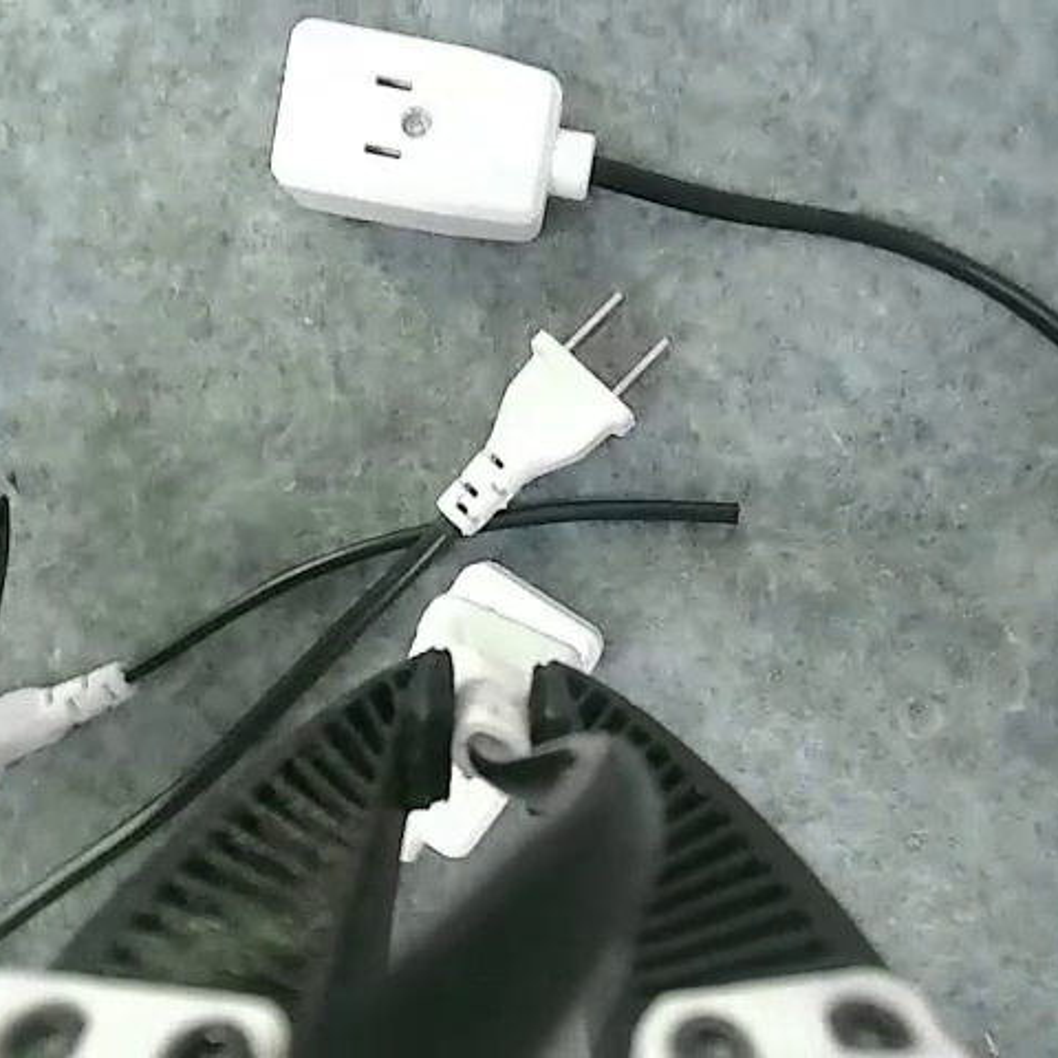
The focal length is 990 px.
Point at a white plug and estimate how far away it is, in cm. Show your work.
Location: (419, 133)
Edges: (280, 108), (592, 165)
Size in pixels = √((592 - 280)² + (165 - 108)²) = 317 px
Actual size ≈ 5.6 cm
Depth = focal length · actual size / size in pixels = 990 · 5.6 / 317 = 17.5 cm
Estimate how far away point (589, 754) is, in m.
0.108
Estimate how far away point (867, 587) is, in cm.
19.0
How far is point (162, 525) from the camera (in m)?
0.205
